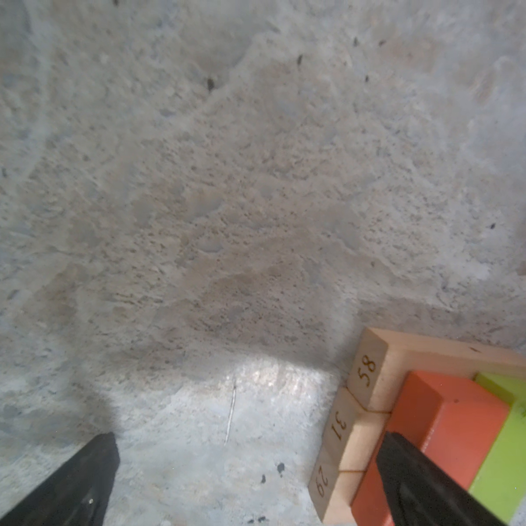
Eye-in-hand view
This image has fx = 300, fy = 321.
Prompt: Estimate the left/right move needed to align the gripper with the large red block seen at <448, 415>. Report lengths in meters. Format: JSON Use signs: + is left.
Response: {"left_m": -0.060}

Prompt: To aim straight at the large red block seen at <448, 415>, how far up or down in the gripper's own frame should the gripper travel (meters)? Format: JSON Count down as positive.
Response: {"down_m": -0.013}

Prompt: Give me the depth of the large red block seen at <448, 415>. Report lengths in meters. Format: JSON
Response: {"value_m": 0.089}

